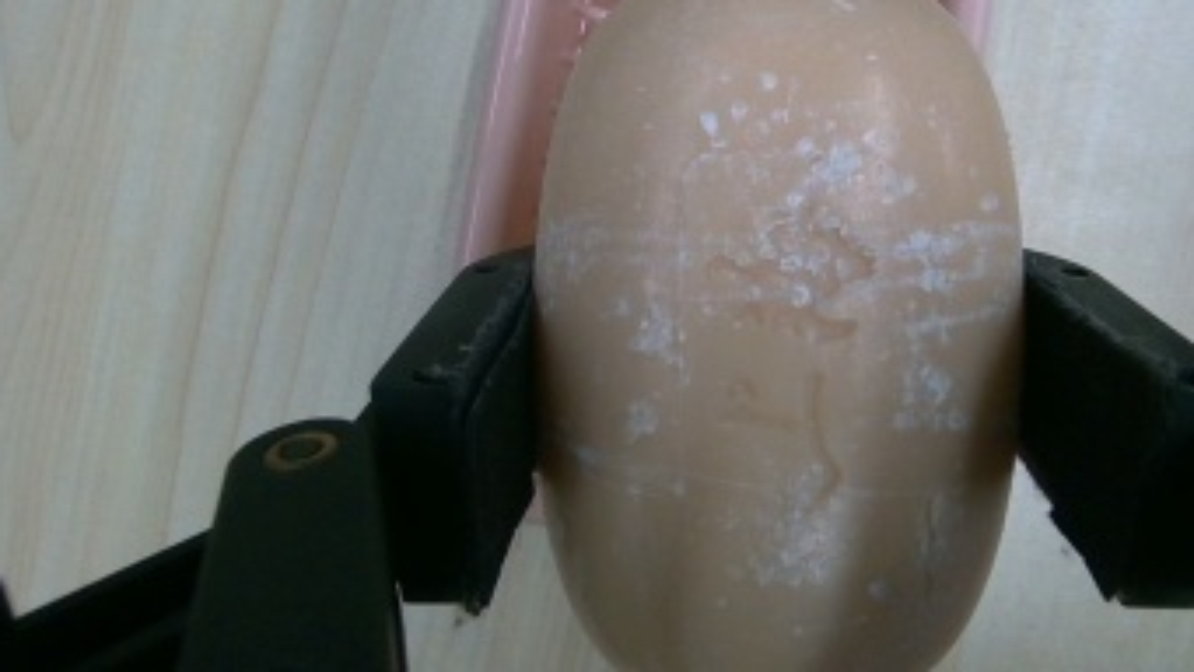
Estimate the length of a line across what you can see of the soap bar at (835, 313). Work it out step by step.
True size ≈ 5.1 cm
Edges: (540, 313), (1020, 313)
Apparent size = 1020 - 540 = 480 px
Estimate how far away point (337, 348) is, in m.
0.171
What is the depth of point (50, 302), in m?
0.174
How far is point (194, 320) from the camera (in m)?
0.172
